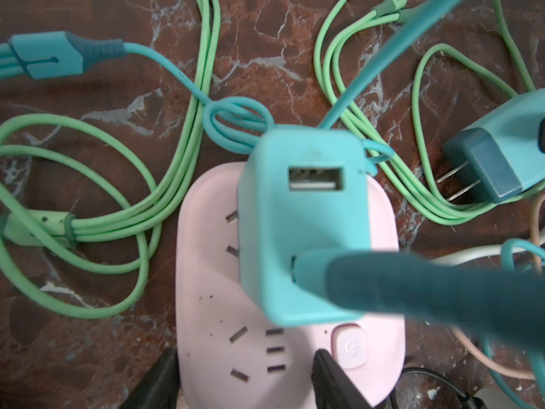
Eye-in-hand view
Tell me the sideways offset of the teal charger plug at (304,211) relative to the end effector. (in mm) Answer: Relative to the jaws, the side-to-side position of the teal charger plug at (304,211) is 13 mm right.
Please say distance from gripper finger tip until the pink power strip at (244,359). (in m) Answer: The gap from the gripper tips to the pink power strip at (244,359) is around 0.003 m.
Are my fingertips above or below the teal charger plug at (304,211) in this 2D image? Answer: The fingertips appear below the teal charger plug at (304,211) in the 2D image.
